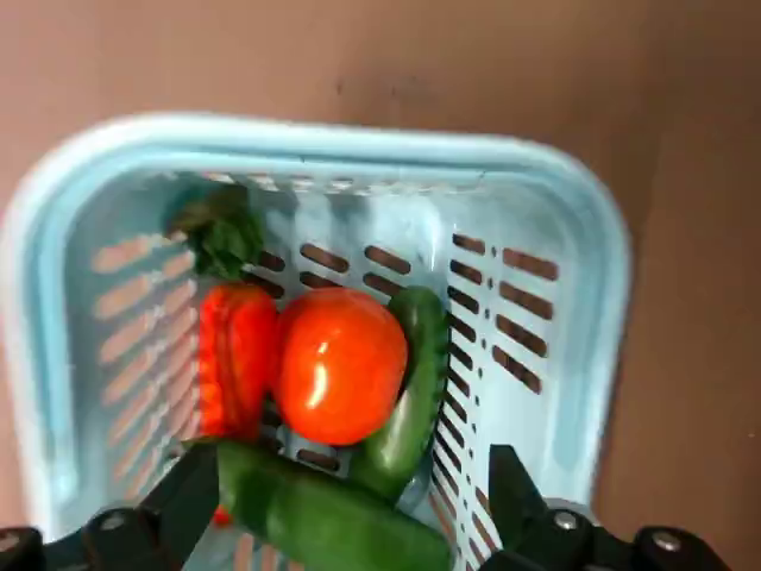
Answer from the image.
In the gripper's frame, what is the left/right and up/down move toward the basket seen at (571, 358)? Round it. Use a full sentence.
Answer: In its own frame, the gripper should go toward the basket seen at (571, 358) by 8 cm right and 2 cm up.
Say the depth of the basket seen at (571, 358). Round it. Use a full sentence.
Answer: The camera sees the basket seen at (571, 358) at a depth of 18 cm.
hmm, the tomato seen at (341, 365)... left of my hand or right? Use a full sentence.
Answer: Compared with the jaws, the tomato seen at (341, 365) is off to the left.
Approach-axis distance from fingertips to the tomato seen at (341, 365), please. Round it. Use a full sentence.
Answer: Moving straight along its axis, the tool tip reaches the level of the tomato seen at (341, 365) after 9 cm.
